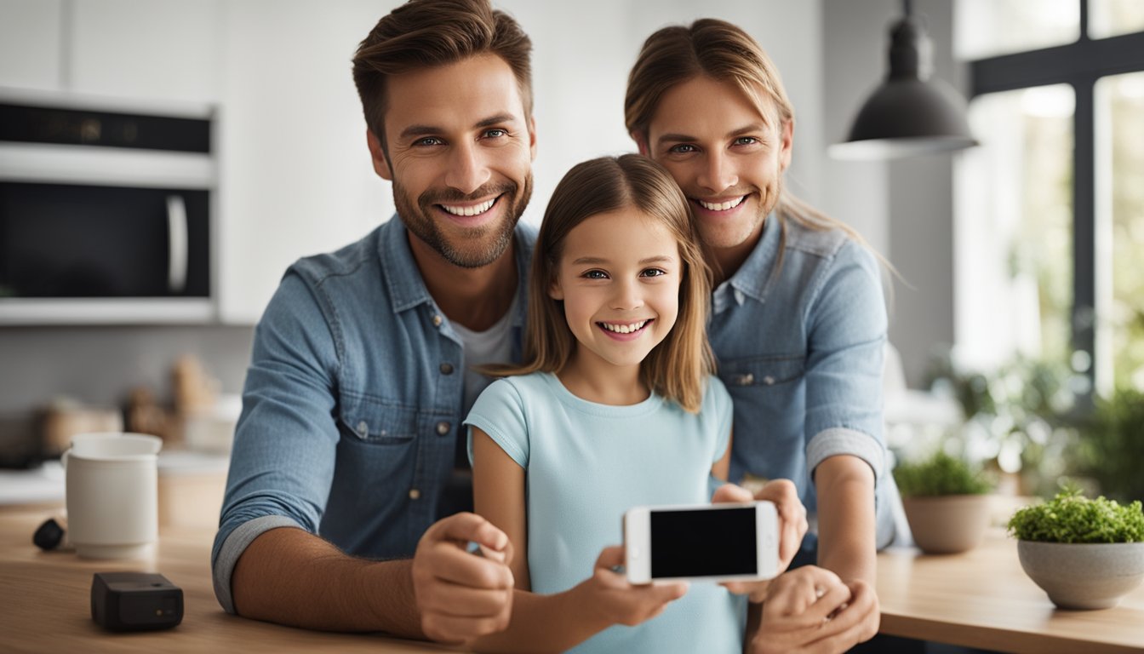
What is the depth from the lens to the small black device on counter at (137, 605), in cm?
132.7
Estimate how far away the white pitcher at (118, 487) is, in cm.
178.3
